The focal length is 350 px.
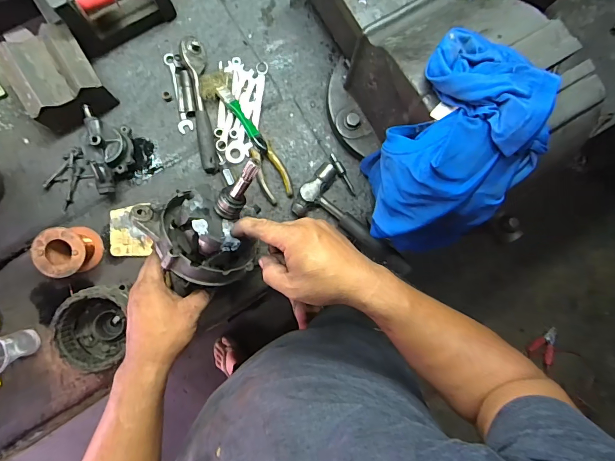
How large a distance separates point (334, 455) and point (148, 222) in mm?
317

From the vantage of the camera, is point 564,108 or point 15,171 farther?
point 15,171

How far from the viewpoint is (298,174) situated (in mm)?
661

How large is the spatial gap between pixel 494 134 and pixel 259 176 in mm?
399

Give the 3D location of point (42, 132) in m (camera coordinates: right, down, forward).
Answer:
(-0.478, -0.177, 0.628)

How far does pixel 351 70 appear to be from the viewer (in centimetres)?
58.4

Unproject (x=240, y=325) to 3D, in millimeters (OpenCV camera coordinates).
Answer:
(-288, 404, 1485)

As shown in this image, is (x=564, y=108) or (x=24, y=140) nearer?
(x=564, y=108)

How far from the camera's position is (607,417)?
4.263 feet

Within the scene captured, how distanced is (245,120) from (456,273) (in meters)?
1.448

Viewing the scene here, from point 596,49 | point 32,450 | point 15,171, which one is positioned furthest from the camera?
point 32,450

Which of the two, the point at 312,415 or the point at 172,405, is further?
the point at 172,405

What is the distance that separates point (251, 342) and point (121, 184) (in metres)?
1.025

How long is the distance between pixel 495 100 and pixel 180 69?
0.548m

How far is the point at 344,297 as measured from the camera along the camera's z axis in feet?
1.201

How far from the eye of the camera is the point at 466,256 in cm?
168.7

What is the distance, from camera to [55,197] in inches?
24.61

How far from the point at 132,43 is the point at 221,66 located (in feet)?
0.569

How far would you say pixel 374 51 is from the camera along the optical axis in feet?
1.605

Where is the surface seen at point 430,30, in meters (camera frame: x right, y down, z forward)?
(0.160, -0.259, 0.451)

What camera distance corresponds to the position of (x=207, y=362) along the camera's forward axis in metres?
1.451

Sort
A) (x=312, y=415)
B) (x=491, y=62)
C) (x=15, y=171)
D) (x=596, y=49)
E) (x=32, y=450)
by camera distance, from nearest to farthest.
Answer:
1. (x=312, y=415)
2. (x=491, y=62)
3. (x=15, y=171)
4. (x=596, y=49)
5. (x=32, y=450)

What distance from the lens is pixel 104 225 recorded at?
2.070 ft
